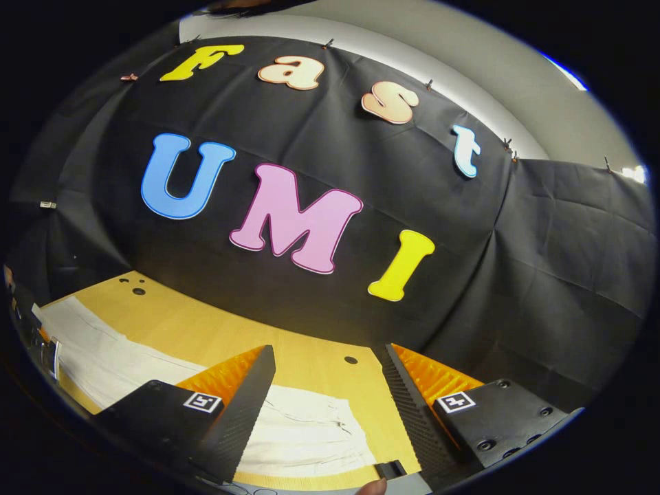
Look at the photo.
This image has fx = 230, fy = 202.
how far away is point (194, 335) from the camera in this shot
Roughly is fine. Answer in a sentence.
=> From where the picture was taken, point (194, 335) is about 20 inches away.
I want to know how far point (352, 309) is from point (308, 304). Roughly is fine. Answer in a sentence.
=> The actual distance between point (352, 309) and point (308, 304) is close to 6 inches.
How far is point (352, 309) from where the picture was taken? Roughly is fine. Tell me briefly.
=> The camera is separated from point (352, 309) by 30 inches.
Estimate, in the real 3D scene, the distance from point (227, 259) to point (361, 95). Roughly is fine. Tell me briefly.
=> Straight-line distance, point (227, 259) to point (361, 95): 30 inches.
